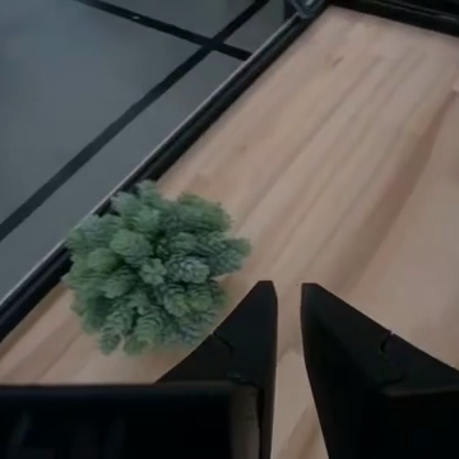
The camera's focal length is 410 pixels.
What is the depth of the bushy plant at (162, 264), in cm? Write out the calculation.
Real size ≈ 14.9 cm
Edge pixels: (84, 326), (226, 214)
Apparent size = √((226 - 84)² + (326 - 214)²) = 181 px
Distance = focal length × real size / apparent size = 410 × 14.9 / 181 = 33.8 cm
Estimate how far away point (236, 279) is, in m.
0.436
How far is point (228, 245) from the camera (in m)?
0.348
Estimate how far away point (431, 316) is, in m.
0.393
